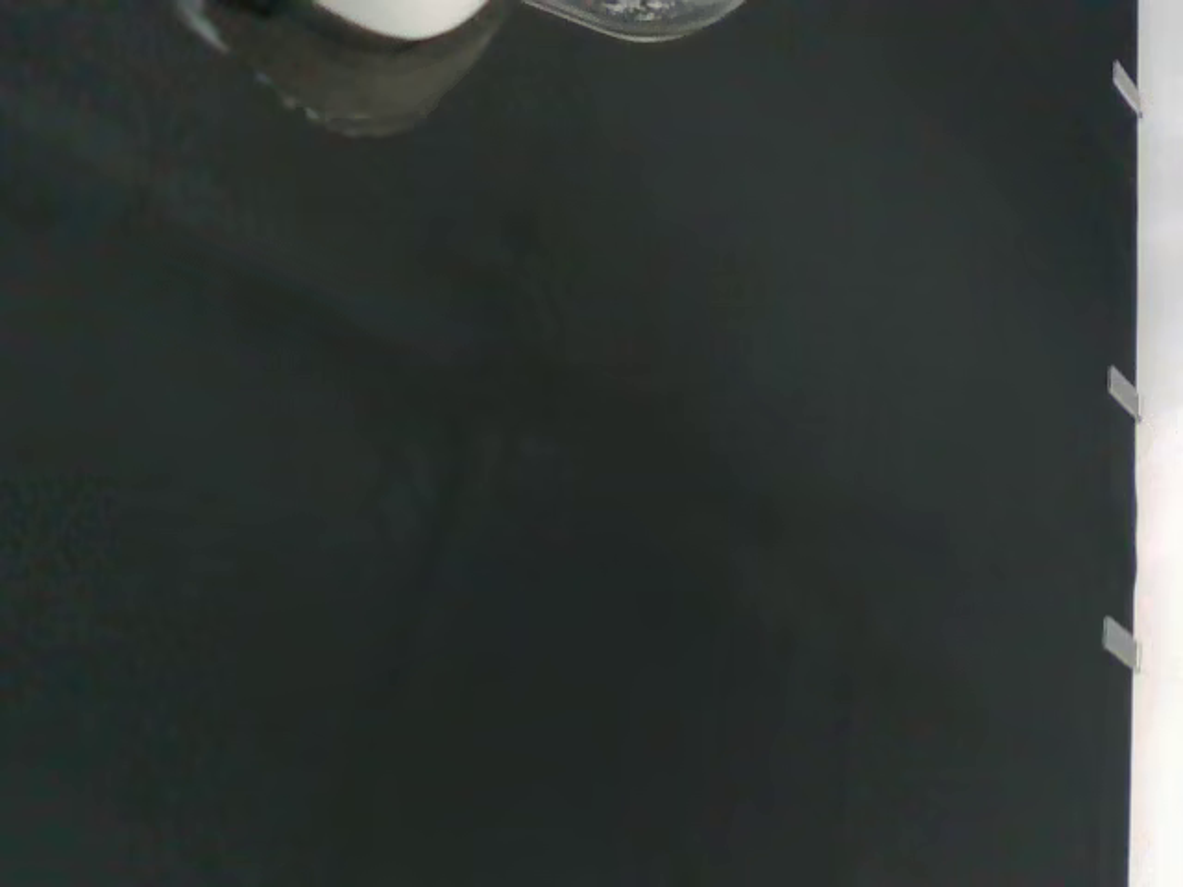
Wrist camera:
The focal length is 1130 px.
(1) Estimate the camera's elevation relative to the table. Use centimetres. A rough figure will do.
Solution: 30
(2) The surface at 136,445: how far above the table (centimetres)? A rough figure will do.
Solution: 0
